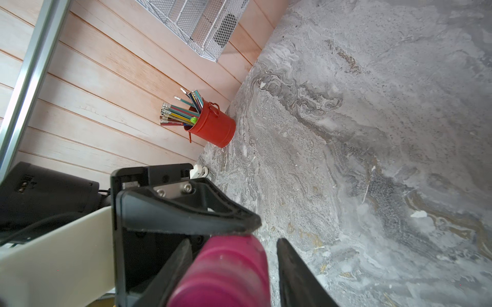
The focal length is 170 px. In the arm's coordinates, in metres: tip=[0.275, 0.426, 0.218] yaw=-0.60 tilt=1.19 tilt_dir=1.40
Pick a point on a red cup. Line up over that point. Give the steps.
Red cup: at (214, 127)
Spot straight below the gripper: (237, 249)
Gap right in the image ≈ -0.228 m
Gap up in the image ≈ 0.283 m
Image right, in the arm's axes = (cos(yaw), sin(yaw)) = (cos(-0.60), sin(-0.60)) = (0.825, -0.565)
Image up, in the arm's axes = (-sin(yaw), cos(yaw)) = (0.565, 0.825)
Move = gap right · image right + gap up · image up = -0.228 · (0.825, -0.565) + 0.283 · (0.565, 0.825) = (-0.028, 0.362) m
New position = tip + move = (0.275, 0.426) + (-0.028, 0.362) = (0.247, 0.788) m
Distance to move = √((-0.028)² + 0.362²) = 0.363 m
Lined up already (within 0.02 m)? 0.363 ≥ 0.02, so no
